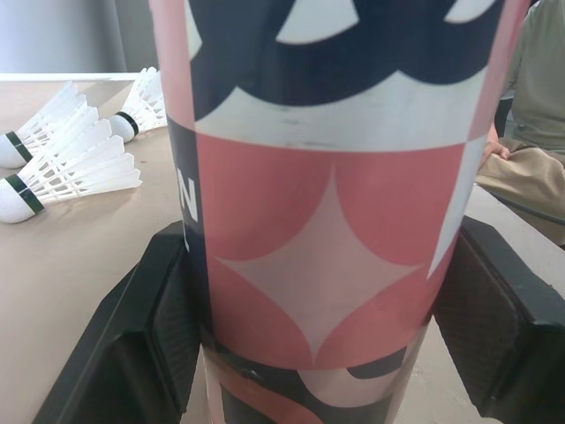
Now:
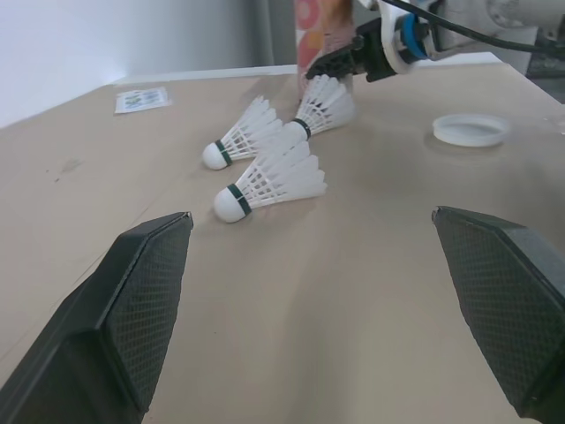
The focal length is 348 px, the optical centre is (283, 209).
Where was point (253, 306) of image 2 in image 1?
[17, 316]
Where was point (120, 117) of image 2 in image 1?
out of view
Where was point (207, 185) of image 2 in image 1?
out of view
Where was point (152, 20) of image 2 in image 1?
out of view
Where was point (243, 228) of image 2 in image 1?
[31, 228]
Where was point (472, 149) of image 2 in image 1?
hidden
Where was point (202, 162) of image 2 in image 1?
out of view
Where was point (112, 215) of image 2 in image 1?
out of view
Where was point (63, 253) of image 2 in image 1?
out of view
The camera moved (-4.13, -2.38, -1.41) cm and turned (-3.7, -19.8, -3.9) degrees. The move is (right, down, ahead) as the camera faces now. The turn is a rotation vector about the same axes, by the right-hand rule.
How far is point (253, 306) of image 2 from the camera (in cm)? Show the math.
Same point in image 1: (17, 316)
Lens distortion: small
With the camera's turn undone = (17, 316) rotated by (3.7, 19.8, 3.9) degrees = (170, 265)
Shift in x = 170 - 253 = -83 px
Pixels from centre = 170 - 283 = -113 px
Depth = (focal length · move right - pixels from centre · move ahead) / shift = (348 · (-4.13) - (-113) · (-1.41)) / (-83) = (-1437.24 - 159.33) / (-83) = -1596.57 / (-83) = 19.2 cm
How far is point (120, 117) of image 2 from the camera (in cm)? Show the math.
Same point in image 1: out of view, so can't triangulate
Estimated depth ≈ 51.4 cm
